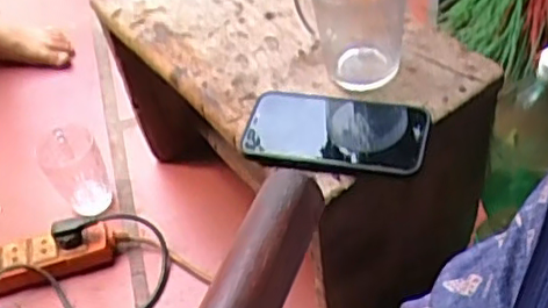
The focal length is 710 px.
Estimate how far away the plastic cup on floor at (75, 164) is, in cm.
96.3
